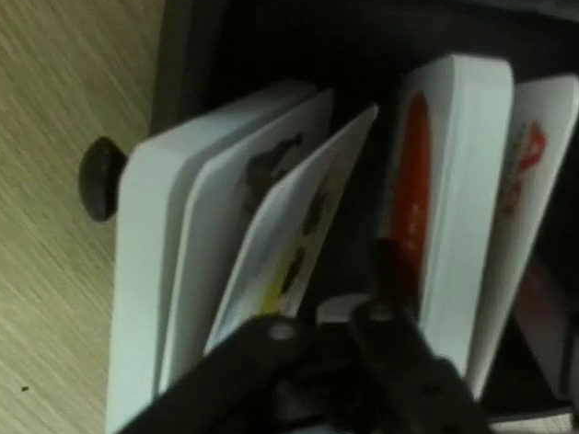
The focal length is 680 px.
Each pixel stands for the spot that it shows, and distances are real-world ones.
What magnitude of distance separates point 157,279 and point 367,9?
0.422 feet

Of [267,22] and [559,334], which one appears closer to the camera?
[559,334]

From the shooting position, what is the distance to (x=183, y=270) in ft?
0.446

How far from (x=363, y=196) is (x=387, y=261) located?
99 mm

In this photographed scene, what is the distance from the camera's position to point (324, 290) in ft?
0.872

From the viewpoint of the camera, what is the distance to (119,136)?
223 millimetres

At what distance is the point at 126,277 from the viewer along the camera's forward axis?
0.138 metres

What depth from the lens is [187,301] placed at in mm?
141

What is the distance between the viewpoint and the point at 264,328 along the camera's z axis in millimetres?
120

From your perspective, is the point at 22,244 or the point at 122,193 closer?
the point at 122,193

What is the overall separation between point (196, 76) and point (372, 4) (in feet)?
0.277

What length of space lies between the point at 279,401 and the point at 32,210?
14.6 centimetres

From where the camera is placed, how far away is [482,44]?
23.6 cm

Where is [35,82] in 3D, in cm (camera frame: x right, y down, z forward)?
(-7.6, -4.1, 21.0)

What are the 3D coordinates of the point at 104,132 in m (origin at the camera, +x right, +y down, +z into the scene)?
(-0.059, -0.027, 0.222)

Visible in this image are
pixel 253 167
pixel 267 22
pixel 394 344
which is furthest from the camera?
pixel 267 22

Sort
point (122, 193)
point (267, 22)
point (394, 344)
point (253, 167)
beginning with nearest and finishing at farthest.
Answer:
point (394, 344), point (122, 193), point (253, 167), point (267, 22)

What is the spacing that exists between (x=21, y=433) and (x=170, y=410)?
194 mm

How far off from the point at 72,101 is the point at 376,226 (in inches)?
4.53

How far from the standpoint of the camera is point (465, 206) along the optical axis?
5.57 inches

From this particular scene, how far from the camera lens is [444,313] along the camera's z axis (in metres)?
0.144

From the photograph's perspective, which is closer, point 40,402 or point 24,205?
point 24,205

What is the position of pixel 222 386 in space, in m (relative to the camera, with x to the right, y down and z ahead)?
(-0.010, 0.026, 0.106)
